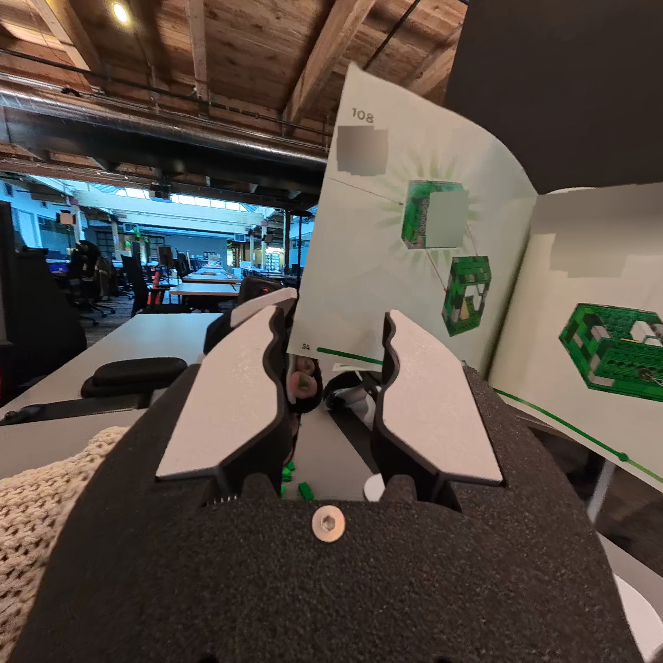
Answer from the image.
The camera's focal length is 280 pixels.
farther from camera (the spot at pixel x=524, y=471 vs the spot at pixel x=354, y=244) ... the spot at pixel x=354, y=244
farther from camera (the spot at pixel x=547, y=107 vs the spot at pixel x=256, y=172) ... the spot at pixel x=256, y=172
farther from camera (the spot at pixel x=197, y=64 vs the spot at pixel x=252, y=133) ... the spot at pixel x=252, y=133
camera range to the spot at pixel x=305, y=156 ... 4.42 meters
